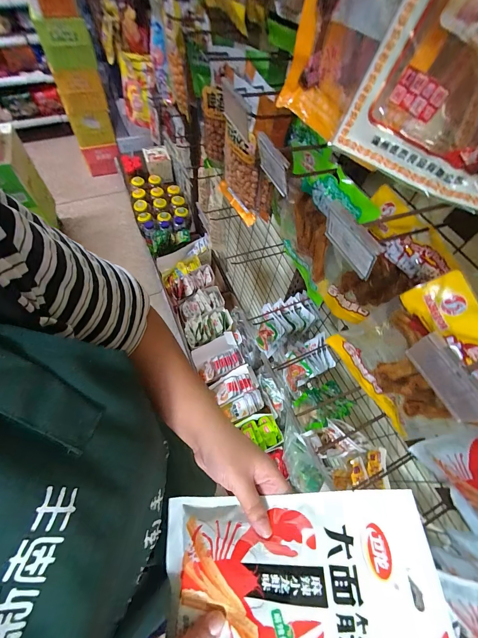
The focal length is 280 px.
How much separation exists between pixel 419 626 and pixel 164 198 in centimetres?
161.5

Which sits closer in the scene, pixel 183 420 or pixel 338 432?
pixel 183 420

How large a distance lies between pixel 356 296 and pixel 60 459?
0.436 metres

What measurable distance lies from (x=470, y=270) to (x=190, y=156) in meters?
0.826

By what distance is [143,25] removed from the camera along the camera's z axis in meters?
0.695

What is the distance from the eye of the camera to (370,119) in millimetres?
233

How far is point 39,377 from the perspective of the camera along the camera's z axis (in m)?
0.172

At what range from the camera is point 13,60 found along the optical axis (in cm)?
150.5

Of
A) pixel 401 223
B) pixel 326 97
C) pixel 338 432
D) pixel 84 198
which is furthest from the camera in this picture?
pixel 84 198

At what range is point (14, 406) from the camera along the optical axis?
0.158 metres

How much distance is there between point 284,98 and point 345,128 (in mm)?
90

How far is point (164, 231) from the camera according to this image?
4.334ft

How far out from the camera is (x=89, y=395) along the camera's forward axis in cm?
19.9

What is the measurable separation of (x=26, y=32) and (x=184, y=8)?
49.95 inches

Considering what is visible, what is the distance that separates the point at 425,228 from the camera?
0.313 metres

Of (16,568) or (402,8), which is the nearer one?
(16,568)

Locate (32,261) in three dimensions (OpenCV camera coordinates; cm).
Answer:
(-14.9, -4.1, 20.1)

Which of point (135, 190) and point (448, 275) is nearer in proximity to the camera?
point (448, 275)

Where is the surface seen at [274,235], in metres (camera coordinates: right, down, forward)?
(0.109, -0.253, 0.846)

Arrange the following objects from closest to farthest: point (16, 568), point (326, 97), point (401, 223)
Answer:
point (16, 568)
point (326, 97)
point (401, 223)

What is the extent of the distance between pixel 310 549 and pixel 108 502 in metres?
0.172

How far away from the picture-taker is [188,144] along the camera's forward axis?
84.6 centimetres

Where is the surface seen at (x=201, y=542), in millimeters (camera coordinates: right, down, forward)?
(-36, 217, 271)
